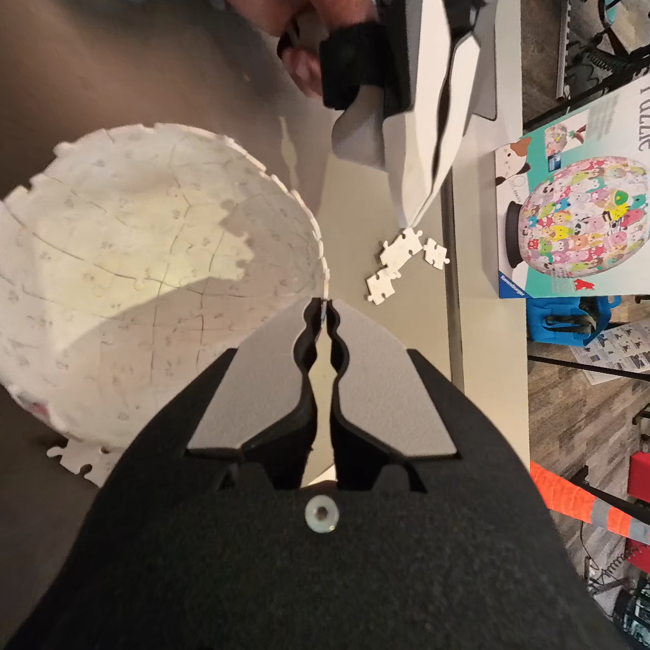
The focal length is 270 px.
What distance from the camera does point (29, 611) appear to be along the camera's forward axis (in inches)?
6.02

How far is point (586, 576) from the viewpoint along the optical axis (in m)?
2.344

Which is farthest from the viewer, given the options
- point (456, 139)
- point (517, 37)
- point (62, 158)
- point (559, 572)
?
point (517, 37)

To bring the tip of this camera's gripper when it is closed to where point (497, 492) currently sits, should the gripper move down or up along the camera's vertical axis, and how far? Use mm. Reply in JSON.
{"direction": "down", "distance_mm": 45}

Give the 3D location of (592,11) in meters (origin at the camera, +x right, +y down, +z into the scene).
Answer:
(1.945, -2.278, 1.982)

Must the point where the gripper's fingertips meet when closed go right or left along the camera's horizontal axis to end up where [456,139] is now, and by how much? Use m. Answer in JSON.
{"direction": "right", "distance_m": 0.074}

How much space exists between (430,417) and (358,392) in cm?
2.0

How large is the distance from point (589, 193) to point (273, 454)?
392 mm

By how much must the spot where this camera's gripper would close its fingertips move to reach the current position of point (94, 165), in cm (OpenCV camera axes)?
(-8.4, -4.8, -4.3)

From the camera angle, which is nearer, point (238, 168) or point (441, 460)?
point (441, 460)

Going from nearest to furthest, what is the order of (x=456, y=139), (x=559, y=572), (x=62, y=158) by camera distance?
(x=559, y=572) → (x=62, y=158) → (x=456, y=139)

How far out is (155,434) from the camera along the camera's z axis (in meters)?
0.066

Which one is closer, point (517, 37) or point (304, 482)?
point (304, 482)

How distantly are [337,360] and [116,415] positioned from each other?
9.8 cm

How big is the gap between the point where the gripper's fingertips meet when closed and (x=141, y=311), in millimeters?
104

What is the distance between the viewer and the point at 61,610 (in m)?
0.041

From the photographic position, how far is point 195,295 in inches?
6.76

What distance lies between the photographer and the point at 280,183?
122 millimetres

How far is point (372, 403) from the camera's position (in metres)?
0.075

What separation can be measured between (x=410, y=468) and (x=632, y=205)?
0.363m

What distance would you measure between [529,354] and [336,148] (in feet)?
6.637

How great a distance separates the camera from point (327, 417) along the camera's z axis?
0.246m

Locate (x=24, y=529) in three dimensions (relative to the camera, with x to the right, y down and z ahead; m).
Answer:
(-0.166, 0.113, 0.151)

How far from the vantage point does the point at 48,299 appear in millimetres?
113

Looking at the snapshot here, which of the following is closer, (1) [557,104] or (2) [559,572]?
(2) [559,572]

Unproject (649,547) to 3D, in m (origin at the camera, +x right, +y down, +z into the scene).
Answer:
(3.279, 2.244, 2.753)

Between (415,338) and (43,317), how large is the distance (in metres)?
0.283
